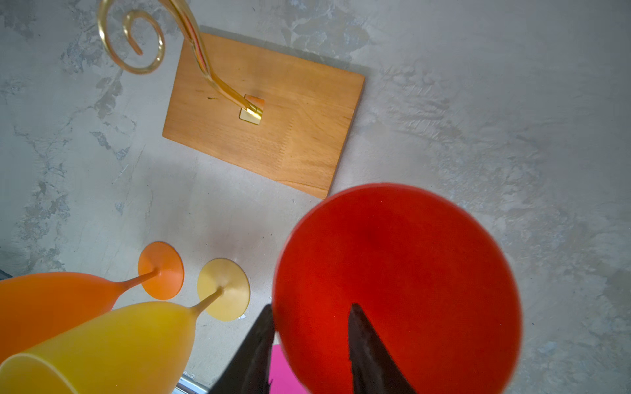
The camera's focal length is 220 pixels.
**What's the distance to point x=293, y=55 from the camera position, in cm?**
24.8

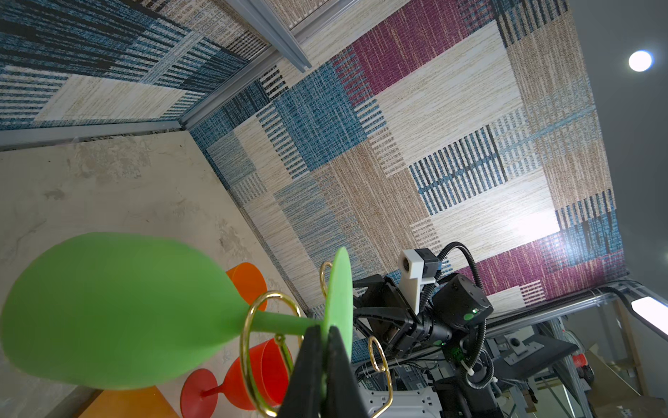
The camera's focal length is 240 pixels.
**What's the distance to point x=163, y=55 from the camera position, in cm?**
39.7

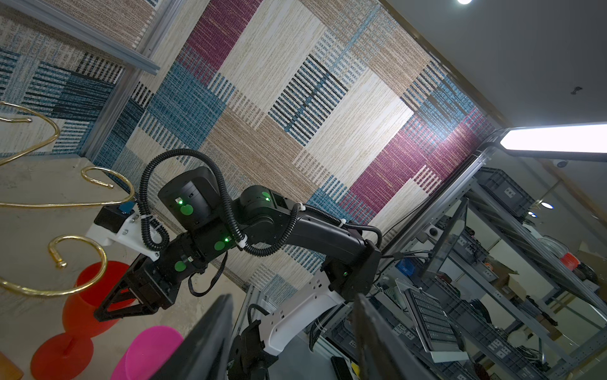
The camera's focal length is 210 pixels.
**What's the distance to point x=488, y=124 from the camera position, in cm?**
70.3

